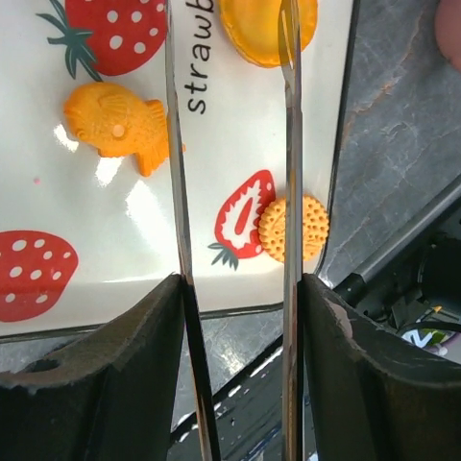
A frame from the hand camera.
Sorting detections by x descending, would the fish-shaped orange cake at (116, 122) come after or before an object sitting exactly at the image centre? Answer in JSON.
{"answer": "after"}
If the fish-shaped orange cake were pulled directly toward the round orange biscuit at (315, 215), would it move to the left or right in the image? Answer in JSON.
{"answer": "right"}
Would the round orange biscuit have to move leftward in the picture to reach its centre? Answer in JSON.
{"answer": "yes"}
